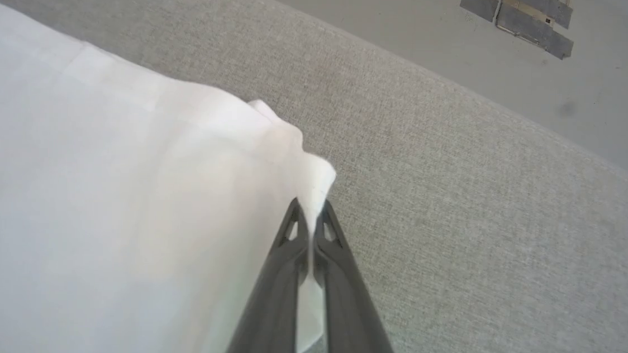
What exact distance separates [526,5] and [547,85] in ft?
0.521

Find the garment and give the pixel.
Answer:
(82,174)

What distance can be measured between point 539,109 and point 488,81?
0.115 m

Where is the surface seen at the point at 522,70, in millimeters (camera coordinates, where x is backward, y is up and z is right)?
(-528, 202, 394)

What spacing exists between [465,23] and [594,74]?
29.2 cm

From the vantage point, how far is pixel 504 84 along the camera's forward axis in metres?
0.524

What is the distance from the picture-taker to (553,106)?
53.4 cm

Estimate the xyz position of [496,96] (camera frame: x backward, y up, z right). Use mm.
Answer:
(-521, 149, 339)

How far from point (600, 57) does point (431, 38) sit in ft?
1.198

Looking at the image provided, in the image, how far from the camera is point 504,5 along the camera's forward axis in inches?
20.74

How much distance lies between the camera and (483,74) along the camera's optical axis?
520 millimetres

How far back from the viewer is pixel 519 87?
20.75 inches

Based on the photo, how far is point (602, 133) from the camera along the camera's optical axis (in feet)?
1.790

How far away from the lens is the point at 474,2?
0.521 metres

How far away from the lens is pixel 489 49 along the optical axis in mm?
523
